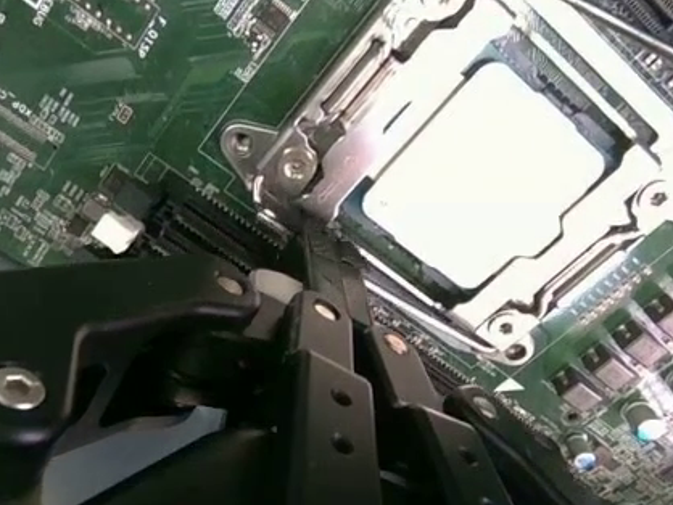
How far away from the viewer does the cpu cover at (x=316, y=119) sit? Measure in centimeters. 14.2 cm
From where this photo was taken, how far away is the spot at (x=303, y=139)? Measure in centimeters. 14.3 cm
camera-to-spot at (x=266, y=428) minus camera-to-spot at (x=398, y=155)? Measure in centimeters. -5.7 cm
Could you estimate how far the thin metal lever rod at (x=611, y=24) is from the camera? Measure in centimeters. 14.1 cm
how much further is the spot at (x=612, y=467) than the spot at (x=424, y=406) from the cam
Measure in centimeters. 9.2 cm
